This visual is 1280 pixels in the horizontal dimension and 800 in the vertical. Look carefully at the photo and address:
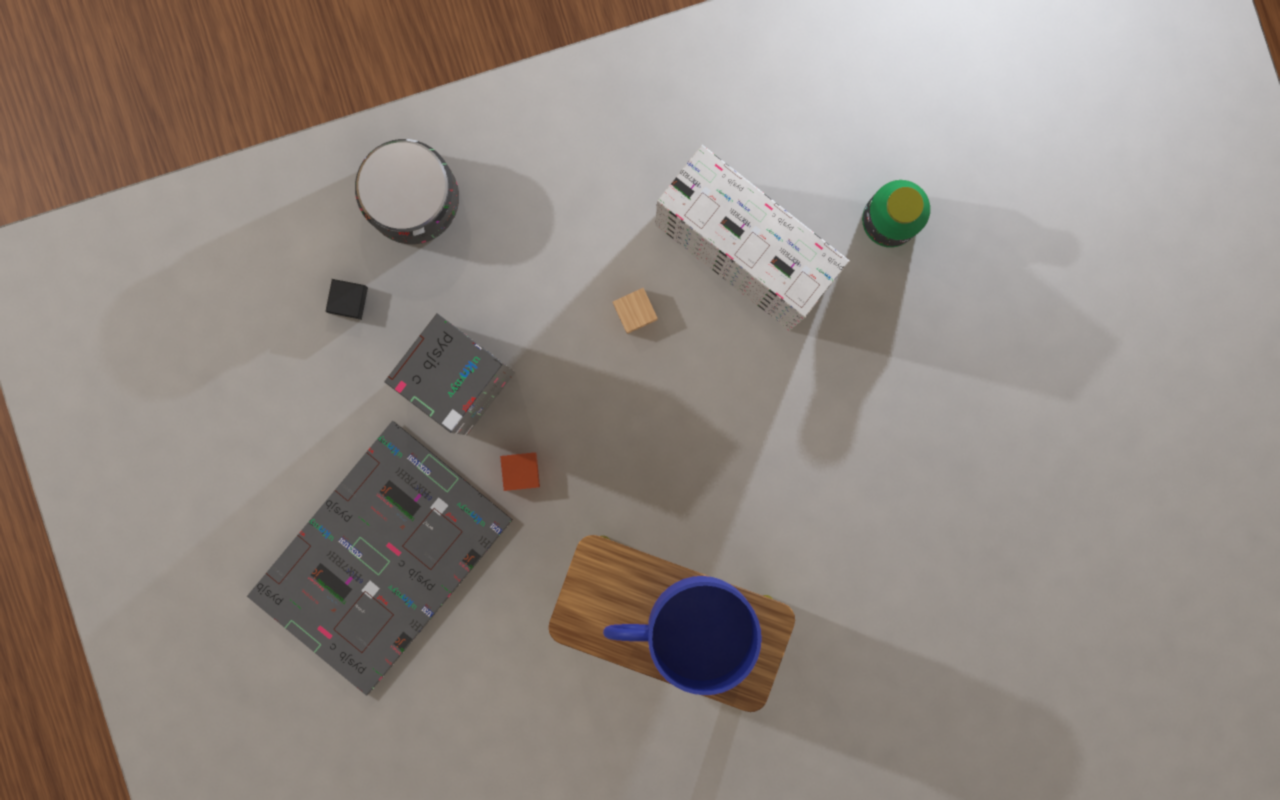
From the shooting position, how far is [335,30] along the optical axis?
3.169m

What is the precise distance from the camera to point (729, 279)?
2.390m

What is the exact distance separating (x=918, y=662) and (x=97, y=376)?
2.556 feet

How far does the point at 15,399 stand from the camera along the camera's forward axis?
2431mm

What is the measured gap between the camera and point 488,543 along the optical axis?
2.415 m

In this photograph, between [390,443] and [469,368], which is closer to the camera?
[469,368]

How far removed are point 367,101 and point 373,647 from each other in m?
0.948

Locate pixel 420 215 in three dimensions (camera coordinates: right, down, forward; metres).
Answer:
(-0.188, -0.158, 2.326)

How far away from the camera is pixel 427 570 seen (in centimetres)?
241.4

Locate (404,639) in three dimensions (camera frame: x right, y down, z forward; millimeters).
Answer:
(-210, 213, 2413)

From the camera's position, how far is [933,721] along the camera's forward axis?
2.425 m

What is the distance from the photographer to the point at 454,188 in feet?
7.768

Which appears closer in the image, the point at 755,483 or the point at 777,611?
the point at 777,611

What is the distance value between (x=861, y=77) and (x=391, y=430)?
52.7 centimetres

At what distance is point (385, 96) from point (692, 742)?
1052 mm

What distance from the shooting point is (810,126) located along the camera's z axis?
2.437 meters

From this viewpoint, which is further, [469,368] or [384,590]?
[384,590]
